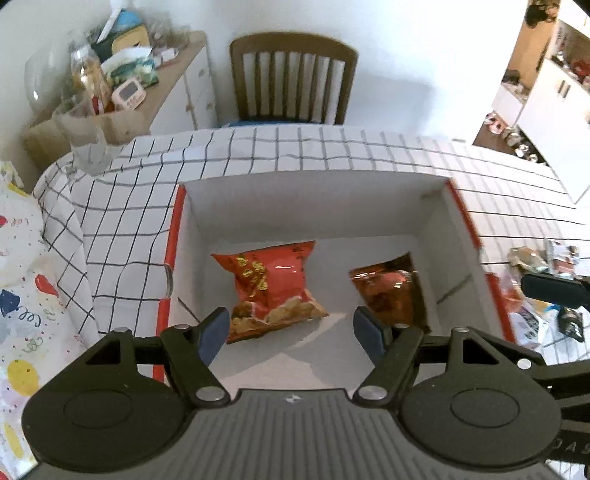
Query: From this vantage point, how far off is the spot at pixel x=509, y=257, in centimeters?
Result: Approximately 31.3 cm.
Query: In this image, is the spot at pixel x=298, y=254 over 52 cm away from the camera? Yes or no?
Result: No.
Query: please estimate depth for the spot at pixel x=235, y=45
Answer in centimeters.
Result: Approximately 73.5 cm.
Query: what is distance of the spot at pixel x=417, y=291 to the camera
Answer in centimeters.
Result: Approximately 22.9 cm.
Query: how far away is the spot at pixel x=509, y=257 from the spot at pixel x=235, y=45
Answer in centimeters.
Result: Approximately 95.5 cm.
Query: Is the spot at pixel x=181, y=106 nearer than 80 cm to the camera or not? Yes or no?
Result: Yes.
